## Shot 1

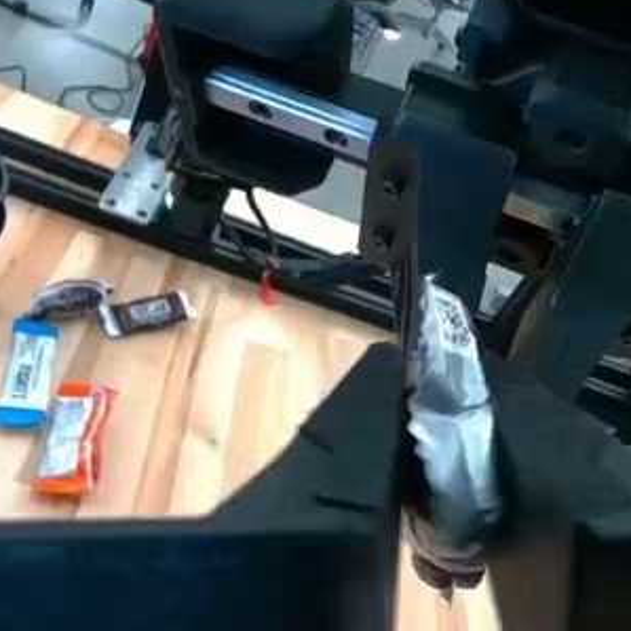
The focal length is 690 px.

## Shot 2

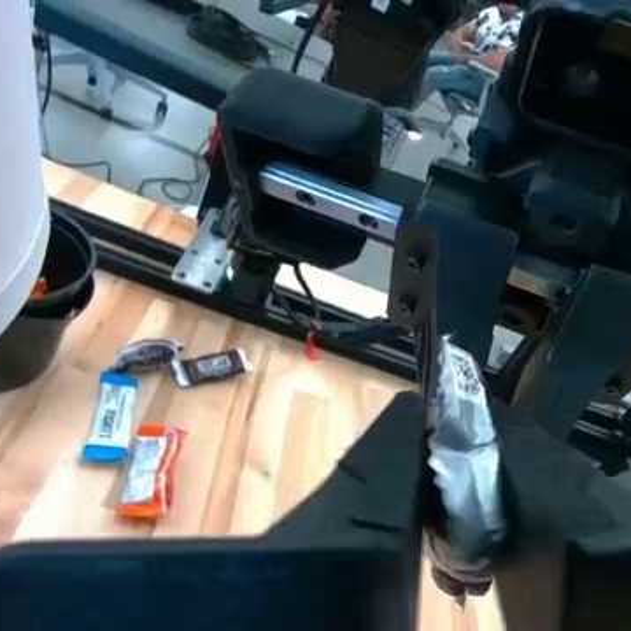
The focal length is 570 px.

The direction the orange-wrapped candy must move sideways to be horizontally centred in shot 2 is right.
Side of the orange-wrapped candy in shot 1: left.
